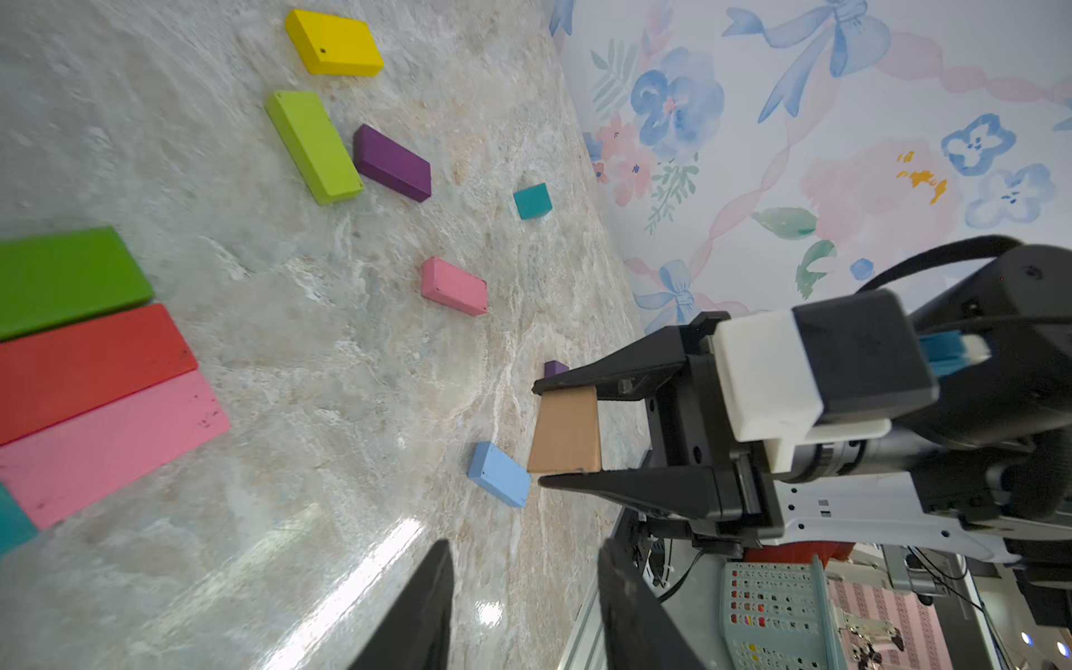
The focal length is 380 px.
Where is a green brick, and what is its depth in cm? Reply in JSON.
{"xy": [318, 152], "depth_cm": 23.3}
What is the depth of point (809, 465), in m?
0.186
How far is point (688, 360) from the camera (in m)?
0.185
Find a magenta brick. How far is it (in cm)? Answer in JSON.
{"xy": [385, 161], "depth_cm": 27.4}
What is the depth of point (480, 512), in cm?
30.1
